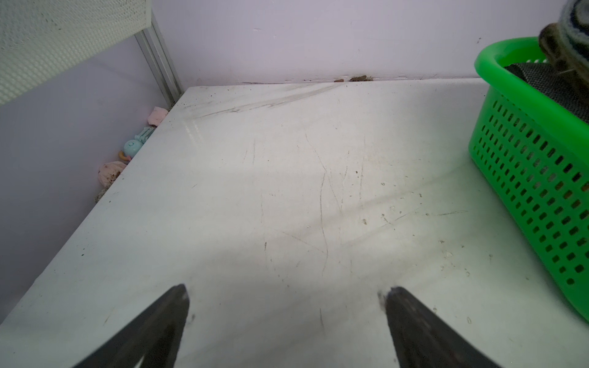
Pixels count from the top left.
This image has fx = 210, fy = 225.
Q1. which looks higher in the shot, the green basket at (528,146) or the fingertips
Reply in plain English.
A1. The green basket at (528,146) is higher in the shot.

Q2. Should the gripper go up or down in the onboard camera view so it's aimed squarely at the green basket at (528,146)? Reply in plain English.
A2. Shift up.

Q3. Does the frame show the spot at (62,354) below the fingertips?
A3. Yes.

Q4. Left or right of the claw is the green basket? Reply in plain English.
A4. Pretty sure it's right.

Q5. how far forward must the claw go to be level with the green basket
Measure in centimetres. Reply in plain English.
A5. About 9.4 cm.

